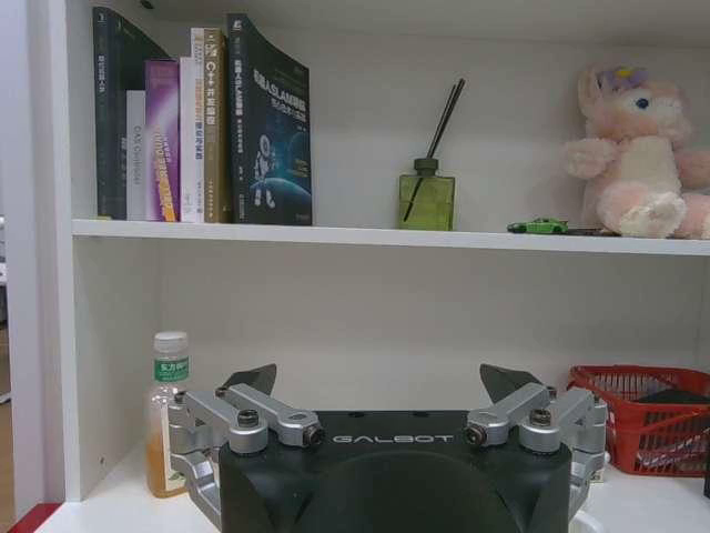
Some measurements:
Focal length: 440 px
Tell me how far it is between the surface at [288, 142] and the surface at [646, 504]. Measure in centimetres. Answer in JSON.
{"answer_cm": 69.9}

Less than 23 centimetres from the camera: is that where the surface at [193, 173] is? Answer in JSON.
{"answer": false}

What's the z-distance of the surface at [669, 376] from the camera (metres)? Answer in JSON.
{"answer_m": 0.779}

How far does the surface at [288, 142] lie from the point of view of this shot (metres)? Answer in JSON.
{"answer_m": 0.654}

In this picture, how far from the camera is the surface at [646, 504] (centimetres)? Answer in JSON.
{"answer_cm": 56.8}

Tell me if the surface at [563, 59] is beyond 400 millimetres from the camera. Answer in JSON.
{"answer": true}

